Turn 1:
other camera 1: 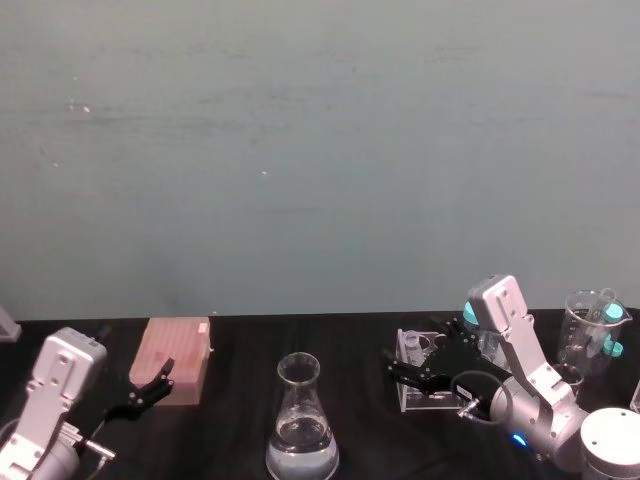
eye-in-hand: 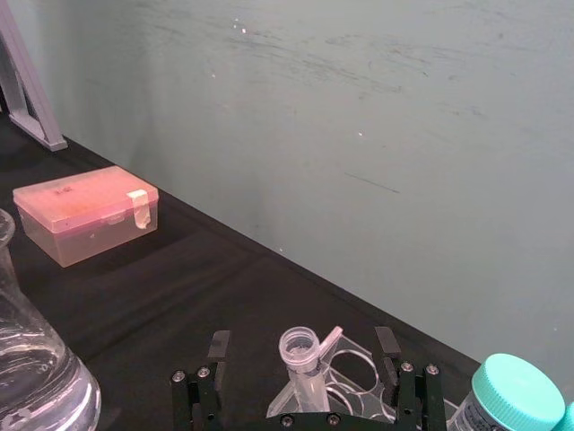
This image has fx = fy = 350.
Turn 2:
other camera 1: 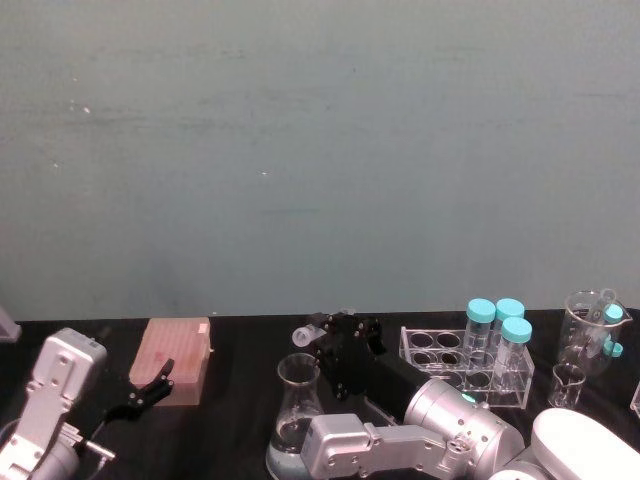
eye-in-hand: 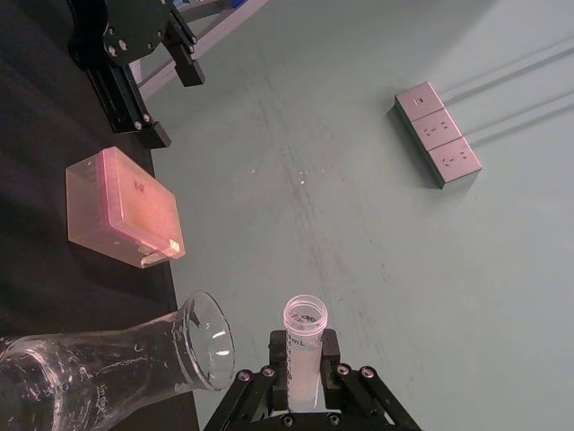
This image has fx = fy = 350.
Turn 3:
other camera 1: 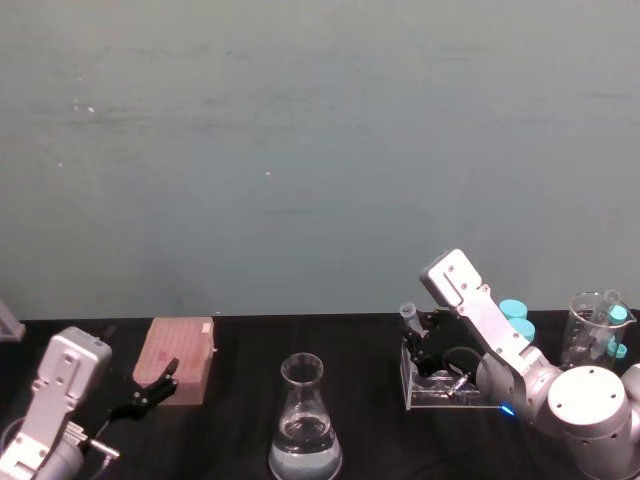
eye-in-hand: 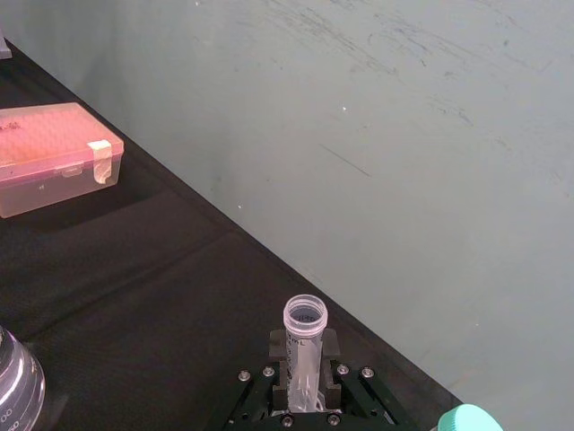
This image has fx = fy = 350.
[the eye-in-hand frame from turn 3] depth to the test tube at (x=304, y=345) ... 5.7 inches
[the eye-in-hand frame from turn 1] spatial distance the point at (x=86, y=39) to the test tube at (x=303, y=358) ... 49.1 inches
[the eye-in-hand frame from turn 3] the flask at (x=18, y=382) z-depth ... 7.3 inches
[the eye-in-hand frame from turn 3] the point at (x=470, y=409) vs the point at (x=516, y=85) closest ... The point at (x=470, y=409)
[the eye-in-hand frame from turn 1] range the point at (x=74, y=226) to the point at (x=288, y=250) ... 24.4 inches
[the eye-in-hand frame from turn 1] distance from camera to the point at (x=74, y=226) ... 13.1 inches
